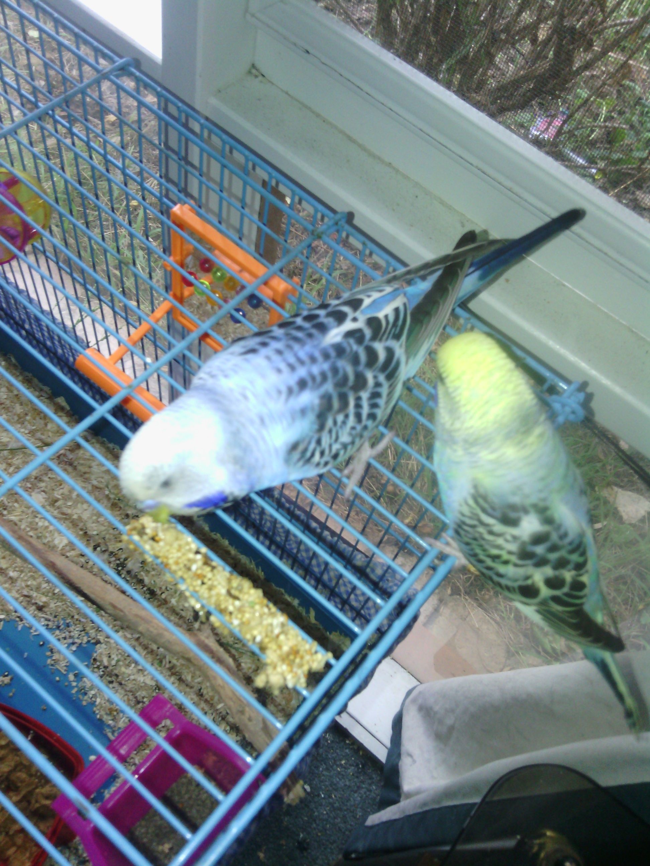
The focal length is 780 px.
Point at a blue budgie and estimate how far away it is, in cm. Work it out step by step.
Pixel: (307, 384)
Opposite edges: (133, 498), (580, 210)
Size in the image = √((580 - 133)² + (498 - 210)²) = 532 px
True size ≈ 17.5 cm
Depth = focal length × true size / size in the image = 780 × 17.5 / 532 = 25.7 cm
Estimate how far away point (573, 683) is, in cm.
28.8
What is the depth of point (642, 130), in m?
0.252
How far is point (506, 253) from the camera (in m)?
0.290
